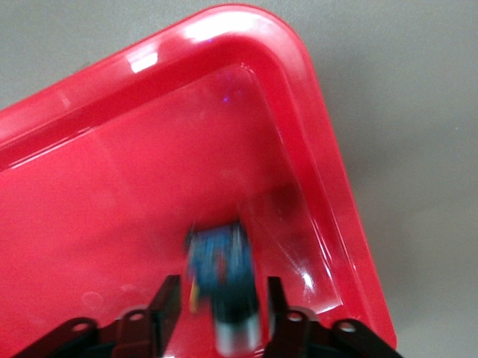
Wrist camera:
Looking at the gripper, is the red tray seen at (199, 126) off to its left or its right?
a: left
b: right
a
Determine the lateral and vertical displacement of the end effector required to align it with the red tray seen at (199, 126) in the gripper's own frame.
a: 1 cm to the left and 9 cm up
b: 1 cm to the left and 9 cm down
a
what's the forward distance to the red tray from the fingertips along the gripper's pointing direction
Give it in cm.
1 cm
